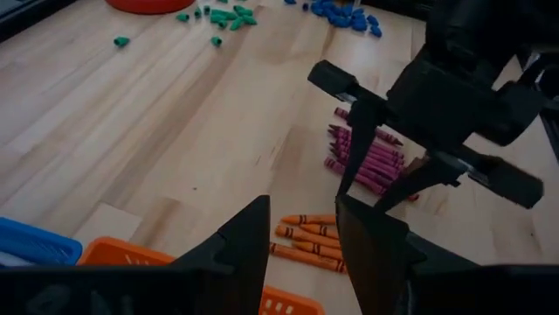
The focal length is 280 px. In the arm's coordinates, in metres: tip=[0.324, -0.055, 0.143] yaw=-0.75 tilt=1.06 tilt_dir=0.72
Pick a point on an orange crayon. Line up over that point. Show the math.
Orange crayon: pixel (280, 250)
Spot straight below the gripper: (274, 282)
Offset right in the picture ≈ 0.012 m
Offset up in the picture ≈ 0.041 m
Picture right, in the arm's axes = (cos(yaw), sin(yaw)) = (cos(-0.75), sin(-0.75)) = (0.732, -0.682)
Picture up, in the arm's axes = (-sin(yaw), cos(yaw)) = (0.682, 0.732)
Move = offset right * picture right + offset up * picture up = 0.012 * (0.732, -0.682) + 0.041 * (0.682, 0.732) = (0.037, 0.022) m
New position = tip + move = (0.324, -0.055) + (0.037, 0.022) = (0.361, -0.033) m
Distance to move = sqrt(0.037^2 + 0.022^2) = 0.043 m
Lined up before the move (within 0.02 m)? 0.043 >= 0.02, so no
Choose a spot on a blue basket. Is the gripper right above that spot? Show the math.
Blue basket: pixel (45, 248)
Spot straight below the gripper: (274, 282)
Offset right in the picture ≈ -0.152 m
Offset up in the picture ≈ 0.020 m
Picture right, in the arm's axes = (cos(yaw), sin(yaw)) = (cos(-0.75), sin(-0.75)) = (0.732, -0.682)
Picture up, in the arm's axes = (-sin(yaw), cos(yaw)) = (0.682, 0.732)
Move = offset right * picture right + offset up * picture up = -0.152 * (0.732, -0.682) + 0.020 * (0.682, 0.732) = (-0.098, 0.118) m
New position = tip + move = (0.324, -0.055) + (-0.098, 0.118) = (0.226, 0.063) m
Distance to move = sqrt((-0.098)^2 + 0.118^2) = 0.153 m
Lined up (within 0.02 m)? 0.153 >= 0.02, so no
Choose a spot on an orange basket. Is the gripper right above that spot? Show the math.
Orange basket: pixel (109, 250)
Spot straight below the gripper: (274, 282)
Offset right in the picture ≈ -0.106 m
Offset up in the picture ≈ 0.016 m
Picture right, in the arm's axes = (cos(yaw), sin(yaw)) = (cos(-0.75), sin(-0.75)) = (0.732, -0.682)
Picture up, in the arm's axes = (-sin(yaw), cos(yaw)) = (0.682, 0.732)
Move = offset right * picture right + offset up * picture up = -0.106 * (0.732, -0.682) + 0.016 * (0.682, 0.732) = (-0.067, 0.084) m
New position = tip + move = (0.324, -0.055) + (-0.067, 0.084) = (0.257, 0.029) m
Distance to move = sqrt((-0.067)^2 + 0.084^2) = 0.107 m
Lined up (within 0.02 m)? 0.107 >= 0.02, so no
